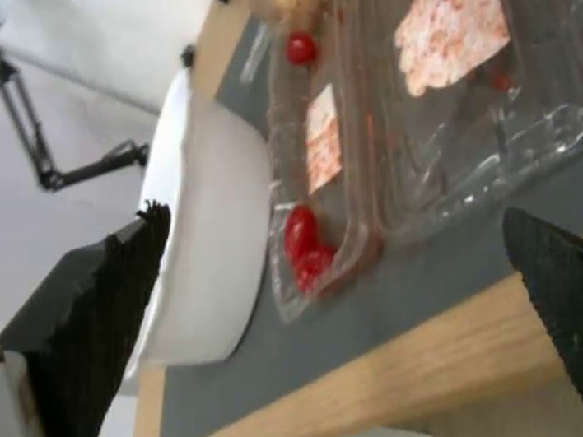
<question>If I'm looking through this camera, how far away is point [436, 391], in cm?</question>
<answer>~18.8 centimeters.</answer>
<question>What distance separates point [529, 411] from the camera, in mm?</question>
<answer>~869 millimeters.</answer>
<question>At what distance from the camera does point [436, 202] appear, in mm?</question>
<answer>~202 millimeters.</answer>
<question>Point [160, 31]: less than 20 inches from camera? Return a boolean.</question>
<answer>False</answer>
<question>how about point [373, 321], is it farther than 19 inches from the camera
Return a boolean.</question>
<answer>False</answer>
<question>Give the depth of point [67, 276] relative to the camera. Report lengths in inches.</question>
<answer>~3.5 inches.</answer>
